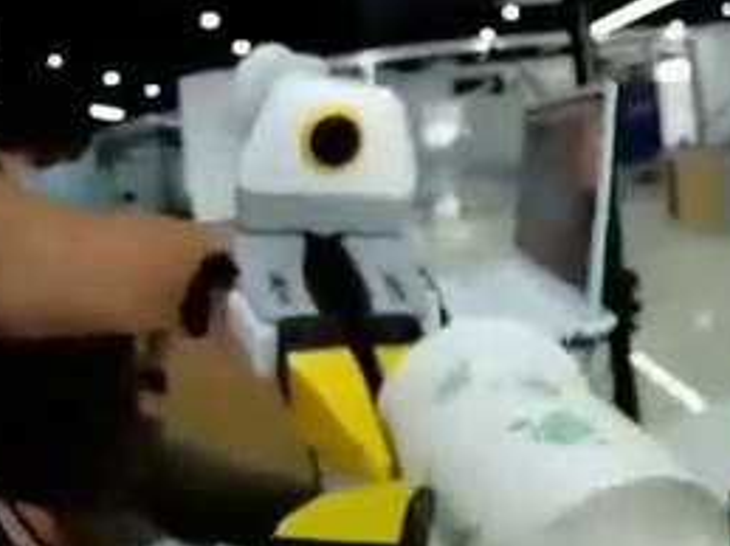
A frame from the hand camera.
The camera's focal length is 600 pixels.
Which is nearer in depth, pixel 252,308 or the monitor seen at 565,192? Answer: It's pixel 252,308.
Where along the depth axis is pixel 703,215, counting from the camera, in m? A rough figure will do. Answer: 4.65 m or so.
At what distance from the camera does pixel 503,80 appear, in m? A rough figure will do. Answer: Roughly 5.81 m.
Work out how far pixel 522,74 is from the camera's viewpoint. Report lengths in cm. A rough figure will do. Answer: The depth is 574 cm.
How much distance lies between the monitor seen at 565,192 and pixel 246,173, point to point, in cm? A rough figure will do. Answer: Estimated: 49 cm.
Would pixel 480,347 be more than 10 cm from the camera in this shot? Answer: Yes.
